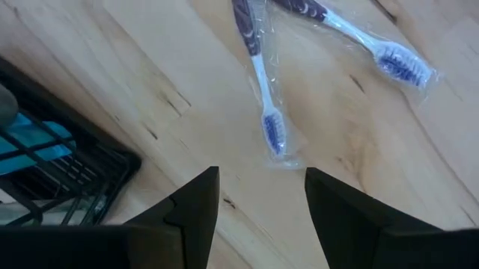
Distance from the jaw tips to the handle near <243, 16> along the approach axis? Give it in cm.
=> About 7.0 cm.
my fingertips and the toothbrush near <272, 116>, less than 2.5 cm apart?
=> No.
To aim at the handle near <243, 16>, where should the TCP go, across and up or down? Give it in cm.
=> Move 0.8 cm to the left and 7.2 cm up to align with the handle near <243, 16>.
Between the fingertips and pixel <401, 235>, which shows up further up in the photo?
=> In the photo, the fingertips appear further up.
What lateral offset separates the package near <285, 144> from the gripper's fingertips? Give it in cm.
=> Close to 2.0 cm to the right.
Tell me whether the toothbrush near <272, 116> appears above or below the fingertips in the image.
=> In the image, the toothbrush near <272, 116> is above the fingertips.
